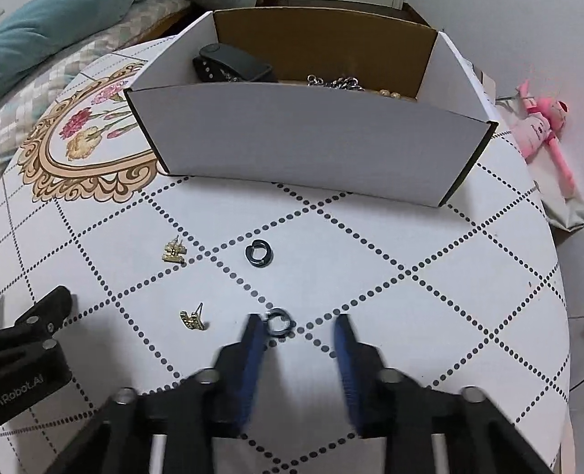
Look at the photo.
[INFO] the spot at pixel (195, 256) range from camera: 15cm
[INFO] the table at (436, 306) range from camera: 13cm
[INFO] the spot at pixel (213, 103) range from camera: 11cm
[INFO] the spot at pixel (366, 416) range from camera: 7cm
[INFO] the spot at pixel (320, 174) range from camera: 15cm
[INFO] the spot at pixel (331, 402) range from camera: 11cm
